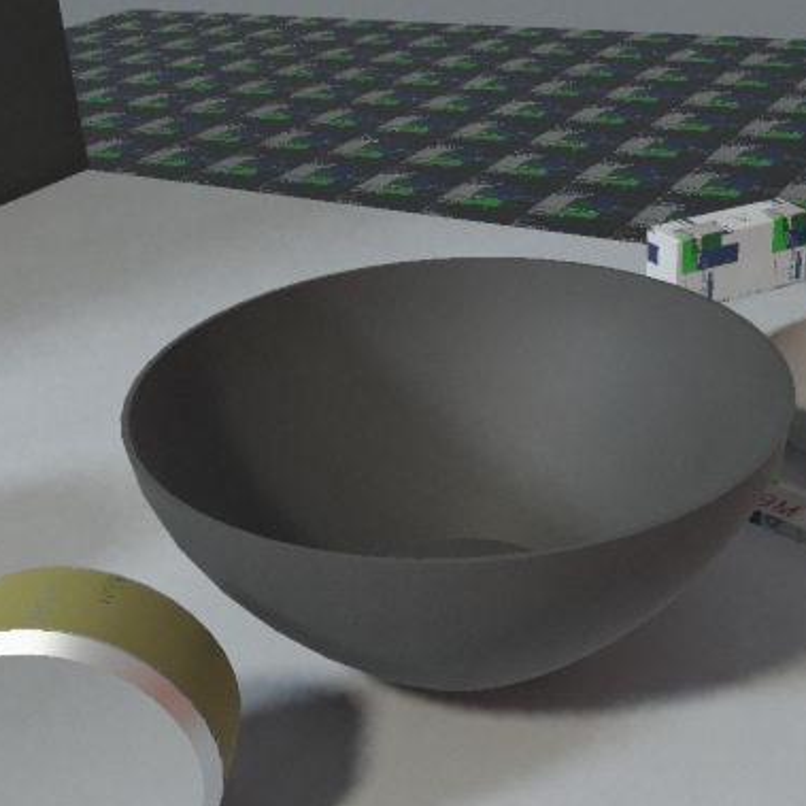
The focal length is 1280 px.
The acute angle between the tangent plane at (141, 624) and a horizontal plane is 36 deg.
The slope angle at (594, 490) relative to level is 46 deg.
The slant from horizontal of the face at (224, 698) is 79 deg.
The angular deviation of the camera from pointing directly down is 63 deg.
